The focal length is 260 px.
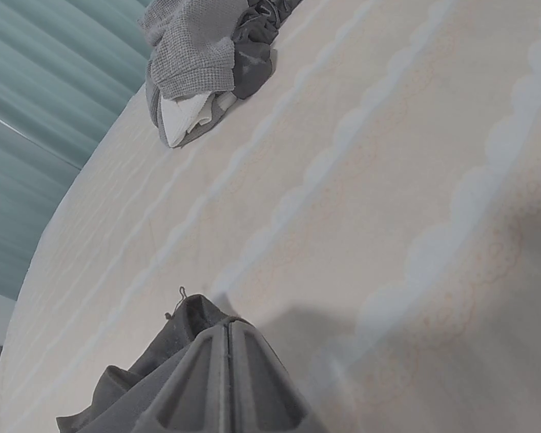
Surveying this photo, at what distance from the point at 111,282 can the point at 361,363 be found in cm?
26.4

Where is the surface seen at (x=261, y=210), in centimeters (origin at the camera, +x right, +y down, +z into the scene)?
(-0.5, -0.3, 16.4)

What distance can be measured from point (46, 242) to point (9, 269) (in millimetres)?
1412

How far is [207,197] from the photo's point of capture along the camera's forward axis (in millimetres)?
208

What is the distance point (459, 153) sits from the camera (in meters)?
0.102

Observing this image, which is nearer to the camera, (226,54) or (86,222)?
(226,54)

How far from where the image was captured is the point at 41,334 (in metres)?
0.367

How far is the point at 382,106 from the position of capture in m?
0.138

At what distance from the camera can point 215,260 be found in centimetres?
17.0

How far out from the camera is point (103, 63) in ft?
3.540

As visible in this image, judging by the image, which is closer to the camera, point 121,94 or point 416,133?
point 416,133

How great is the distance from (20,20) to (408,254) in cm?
172.2

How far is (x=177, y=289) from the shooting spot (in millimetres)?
180

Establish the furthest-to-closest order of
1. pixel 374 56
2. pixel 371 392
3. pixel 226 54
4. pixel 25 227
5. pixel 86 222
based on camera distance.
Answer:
pixel 25 227 → pixel 86 222 → pixel 226 54 → pixel 374 56 → pixel 371 392

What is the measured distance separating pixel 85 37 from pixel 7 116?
2.157 feet

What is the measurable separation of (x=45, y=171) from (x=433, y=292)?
1.887 m

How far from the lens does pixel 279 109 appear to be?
20.0 centimetres

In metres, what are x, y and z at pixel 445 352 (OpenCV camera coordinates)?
(0.060, 0.046, 0.079)

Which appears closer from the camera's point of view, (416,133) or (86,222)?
(416,133)

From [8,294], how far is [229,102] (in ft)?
9.253

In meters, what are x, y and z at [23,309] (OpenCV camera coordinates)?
(-0.782, 0.331, 0.618)

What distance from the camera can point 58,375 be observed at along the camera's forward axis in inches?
9.75

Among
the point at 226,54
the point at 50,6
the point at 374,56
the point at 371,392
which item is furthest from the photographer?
the point at 50,6
